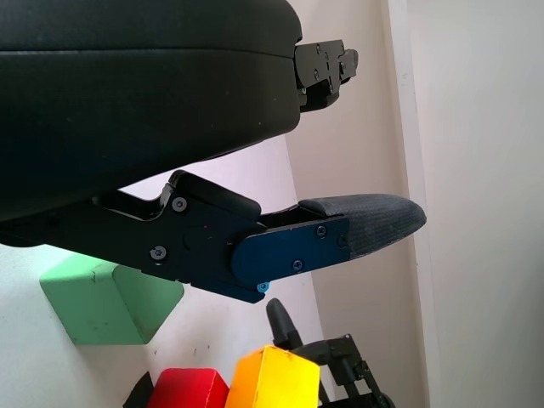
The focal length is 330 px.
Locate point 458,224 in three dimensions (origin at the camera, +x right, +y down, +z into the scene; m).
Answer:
(0.379, 0.048, 0.670)

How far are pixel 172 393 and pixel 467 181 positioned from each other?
63.3 centimetres

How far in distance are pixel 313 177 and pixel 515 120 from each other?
14.84 inches

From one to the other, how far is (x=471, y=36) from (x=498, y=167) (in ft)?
0.79

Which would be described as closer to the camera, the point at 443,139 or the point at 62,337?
the point at 62,337

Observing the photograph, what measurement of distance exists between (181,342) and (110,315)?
125 millimetres

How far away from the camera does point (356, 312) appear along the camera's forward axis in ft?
2.37

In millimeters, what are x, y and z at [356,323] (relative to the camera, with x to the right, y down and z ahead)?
(187, 269, 731)

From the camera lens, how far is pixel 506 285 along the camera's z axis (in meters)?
0.70

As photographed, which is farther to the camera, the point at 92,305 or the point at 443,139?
the point at 443,139

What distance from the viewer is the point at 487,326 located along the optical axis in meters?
0.73

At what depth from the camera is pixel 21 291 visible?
159mm

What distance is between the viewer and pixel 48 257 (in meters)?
0.17

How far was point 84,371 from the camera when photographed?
0.19 metres

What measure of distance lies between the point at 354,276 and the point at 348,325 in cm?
12.6

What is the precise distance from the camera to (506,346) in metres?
0.74

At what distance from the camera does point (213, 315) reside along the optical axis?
13.12 inches

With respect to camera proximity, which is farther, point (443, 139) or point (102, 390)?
point (443, 139)

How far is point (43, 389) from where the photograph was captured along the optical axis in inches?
6.42

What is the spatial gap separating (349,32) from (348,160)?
0.22 meters

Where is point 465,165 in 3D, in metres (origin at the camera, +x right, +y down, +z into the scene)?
(0.371, -0.068, 0.633)
